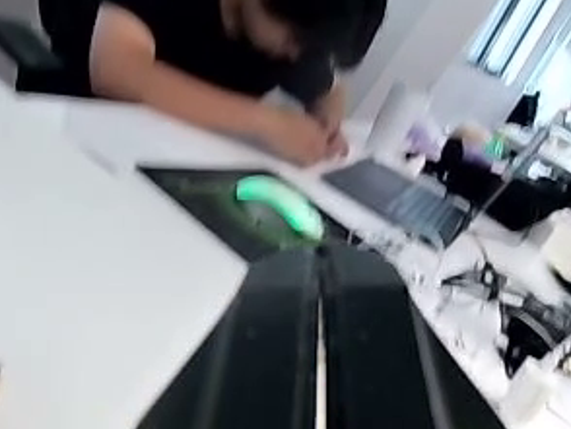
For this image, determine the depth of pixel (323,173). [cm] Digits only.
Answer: 103.7
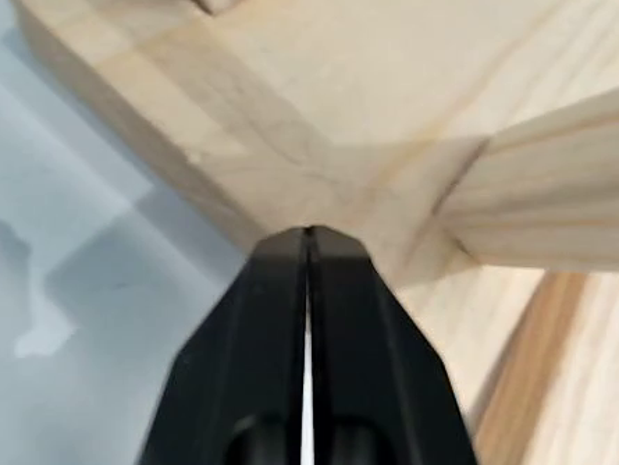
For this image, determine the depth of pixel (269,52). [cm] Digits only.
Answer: 12.4
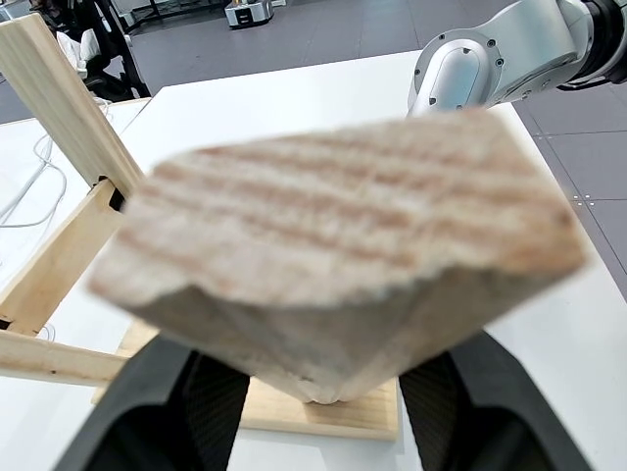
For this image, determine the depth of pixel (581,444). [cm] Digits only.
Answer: 18.5
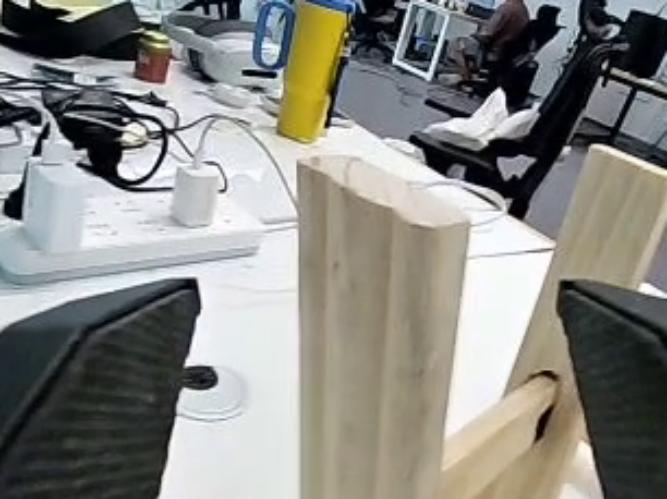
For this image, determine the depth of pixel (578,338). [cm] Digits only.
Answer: 8.9
